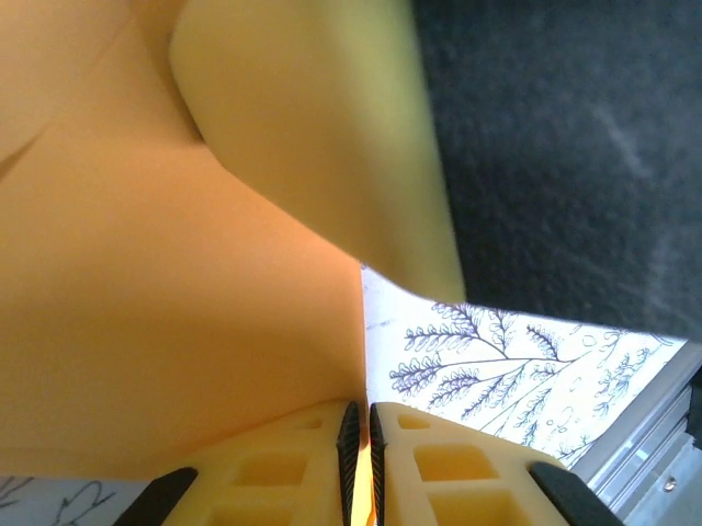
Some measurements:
How far is it from point column 495, row 458 over to the paper @ column 166, row 330?
approx. 2.2 inches
Could you estimate how far point column 495, row 458 is from the camera?
approx. 2.6 inches
Identify whichever of point column 627, row 139 and the paper @ column 166, row 330 lies farther from the camera.
the paper @ column 166, row 330
Which is more close to camera, point column 462, row 203 or point column 422, row 449?
point column 462, row 203
Depth comparison between point column 22, row 434 and point column 374, row 427: which is farther?
point column 374, row 427
camera to point column 357, row 336 distance pls
approx. 3.4 inches
What is the direct line distance between point column 627, row 139 and point column 462, row 203?
approx. 0.4 inches
